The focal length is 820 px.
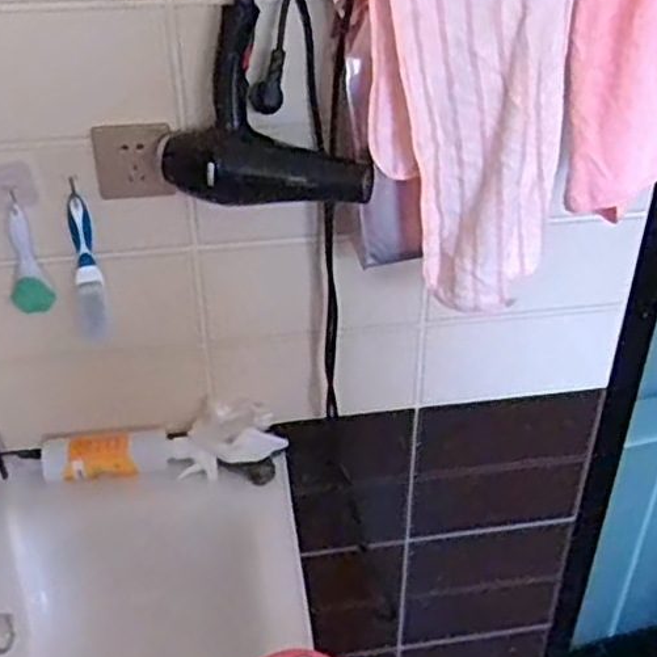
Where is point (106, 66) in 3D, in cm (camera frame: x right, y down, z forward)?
(-24.0, -28.4, 87.8)

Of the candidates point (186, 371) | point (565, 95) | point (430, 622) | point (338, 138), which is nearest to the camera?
point (565, 95)

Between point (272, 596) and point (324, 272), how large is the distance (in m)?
0.409

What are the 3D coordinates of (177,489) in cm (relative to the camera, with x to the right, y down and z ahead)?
(-20.7, 22.1, 114.8)

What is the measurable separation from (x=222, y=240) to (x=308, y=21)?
0.944ft

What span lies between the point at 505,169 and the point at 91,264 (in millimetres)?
509

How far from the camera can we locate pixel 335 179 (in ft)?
2.857

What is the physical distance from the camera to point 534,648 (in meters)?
1.691

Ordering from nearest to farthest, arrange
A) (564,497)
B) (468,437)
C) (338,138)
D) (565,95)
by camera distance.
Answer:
1. (565,95)
2. (338,138)
3. (468,437)
4. (564,497)

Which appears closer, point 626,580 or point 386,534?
point 386,534

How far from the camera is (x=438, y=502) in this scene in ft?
4.561

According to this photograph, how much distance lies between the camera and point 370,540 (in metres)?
1.388

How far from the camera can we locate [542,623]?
1632 millimetres

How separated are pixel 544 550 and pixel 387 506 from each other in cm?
34.9

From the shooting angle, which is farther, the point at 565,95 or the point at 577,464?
the point at 577,464

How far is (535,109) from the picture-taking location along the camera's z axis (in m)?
0.796

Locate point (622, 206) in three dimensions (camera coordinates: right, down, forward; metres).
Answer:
(0.312, -0.130, 0.867)

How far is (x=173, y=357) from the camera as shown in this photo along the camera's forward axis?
3.692ft

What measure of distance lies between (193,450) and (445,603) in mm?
695

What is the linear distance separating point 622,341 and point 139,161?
0.794 m

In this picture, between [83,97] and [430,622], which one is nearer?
[83,97]

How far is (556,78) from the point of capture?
792 mm

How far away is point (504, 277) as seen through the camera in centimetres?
86.2
